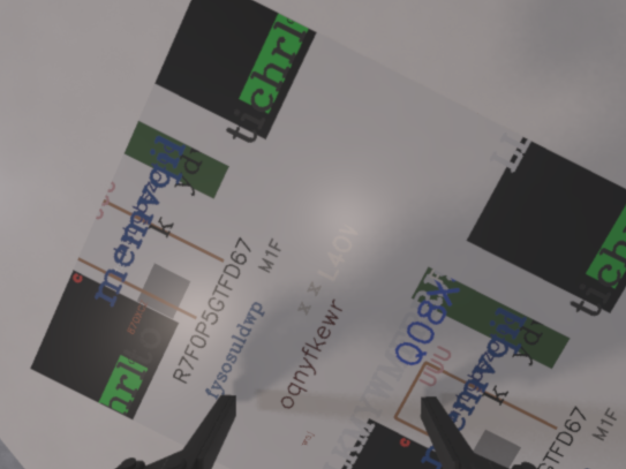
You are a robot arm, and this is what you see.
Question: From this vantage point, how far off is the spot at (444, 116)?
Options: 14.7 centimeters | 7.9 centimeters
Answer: 14.7 centimeters

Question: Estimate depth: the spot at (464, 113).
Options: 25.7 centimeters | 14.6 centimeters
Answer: 14.6 centimeters

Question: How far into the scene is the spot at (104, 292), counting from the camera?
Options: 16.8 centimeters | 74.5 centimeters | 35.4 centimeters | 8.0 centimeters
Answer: 16.8 centimeters

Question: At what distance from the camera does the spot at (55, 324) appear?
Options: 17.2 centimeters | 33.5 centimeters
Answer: 17.2 centimeters

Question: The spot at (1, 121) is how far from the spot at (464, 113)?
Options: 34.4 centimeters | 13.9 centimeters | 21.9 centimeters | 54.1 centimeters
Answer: 21.9 centimeters

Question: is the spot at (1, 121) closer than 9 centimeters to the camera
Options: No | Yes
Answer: No

